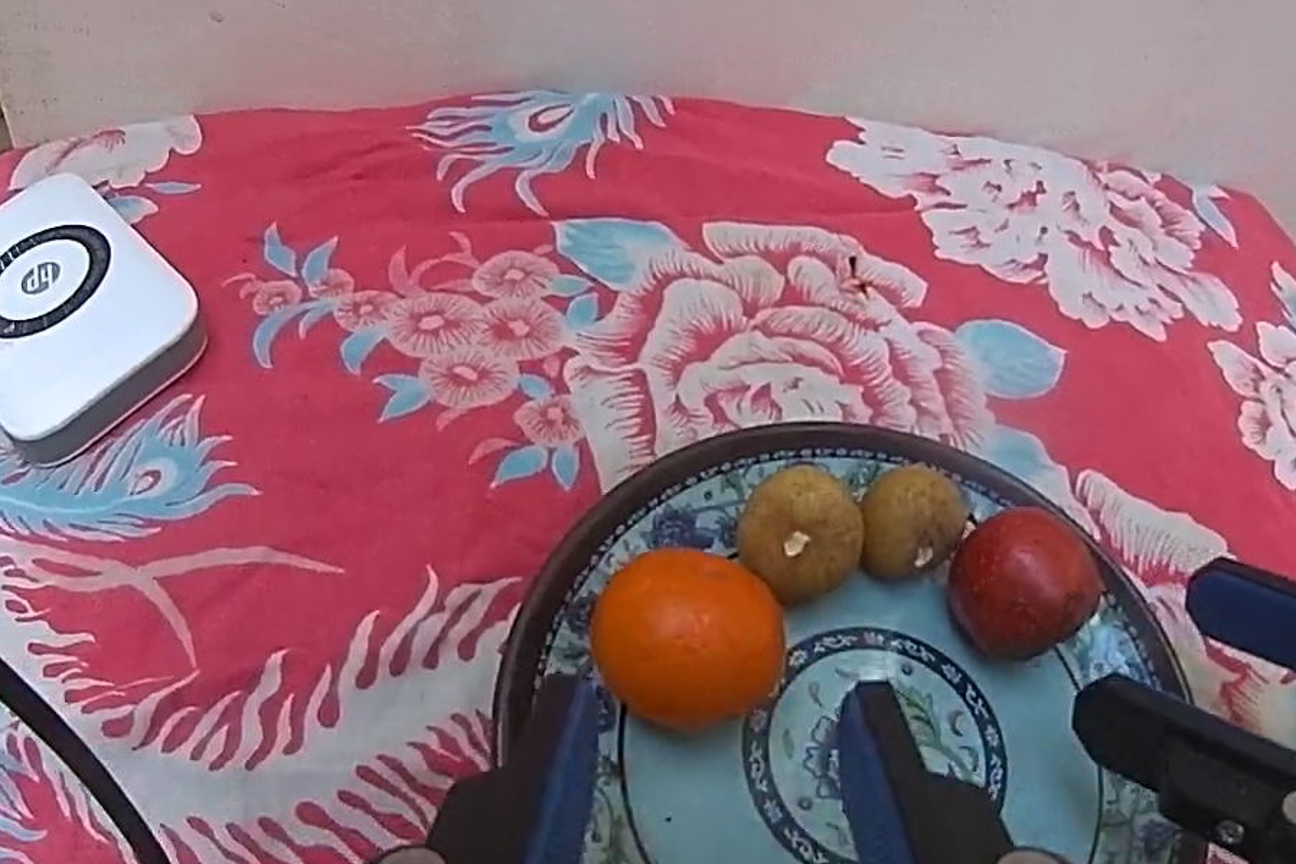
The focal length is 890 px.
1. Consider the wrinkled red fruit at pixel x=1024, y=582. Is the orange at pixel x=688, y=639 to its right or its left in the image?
left
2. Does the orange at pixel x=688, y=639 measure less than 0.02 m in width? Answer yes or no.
No
